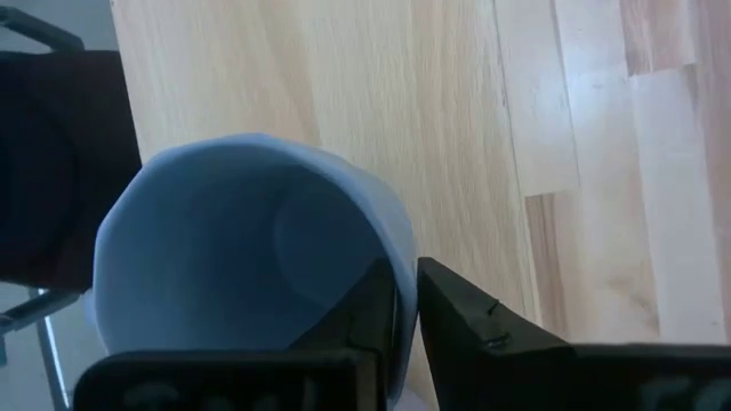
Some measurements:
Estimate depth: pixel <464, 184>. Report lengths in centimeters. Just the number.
17.2
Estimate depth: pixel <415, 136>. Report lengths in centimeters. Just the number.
17.4
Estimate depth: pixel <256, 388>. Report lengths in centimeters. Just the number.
3.5
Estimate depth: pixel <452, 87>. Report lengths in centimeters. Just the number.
16.9
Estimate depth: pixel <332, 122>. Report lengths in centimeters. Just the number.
18.2
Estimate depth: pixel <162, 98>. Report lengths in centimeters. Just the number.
19.9
